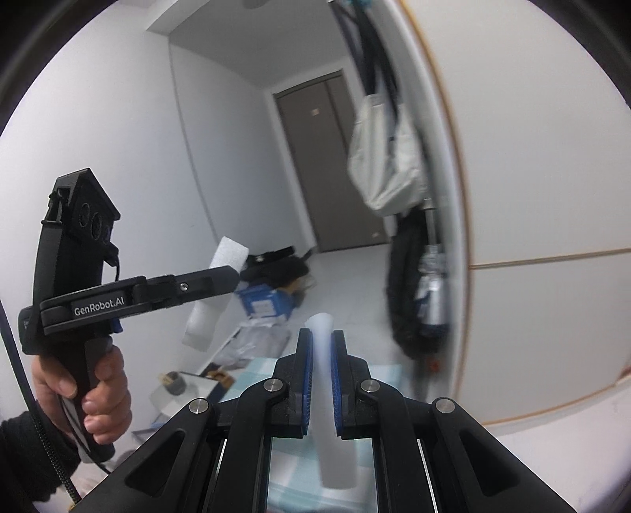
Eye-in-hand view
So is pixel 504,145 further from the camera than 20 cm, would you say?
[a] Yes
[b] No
a
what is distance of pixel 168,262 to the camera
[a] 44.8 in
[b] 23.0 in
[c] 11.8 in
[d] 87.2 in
a
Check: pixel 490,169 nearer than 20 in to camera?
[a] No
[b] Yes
b
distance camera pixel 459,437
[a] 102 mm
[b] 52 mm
b
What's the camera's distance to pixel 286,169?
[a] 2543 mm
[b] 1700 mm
a
